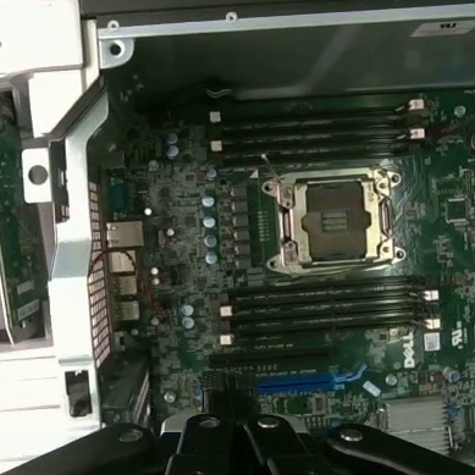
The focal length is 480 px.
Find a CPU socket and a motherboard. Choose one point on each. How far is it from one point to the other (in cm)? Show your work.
CPU socket: at (335, 219), depth ≈ 35.1 cm
Motherboard: at (321, 249), depth ≈ 35.1 cm
Difference across the image ≈ 2.4 cm
Depth difference = 35.1 - 35.1 = 0.0 cm
Distance = √(difference across the image² + depth difference²) = √(2.4² + 0.0²) = 2.4 cm
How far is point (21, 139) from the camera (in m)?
0.334
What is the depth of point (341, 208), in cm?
35.1
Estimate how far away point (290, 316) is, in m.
0.354
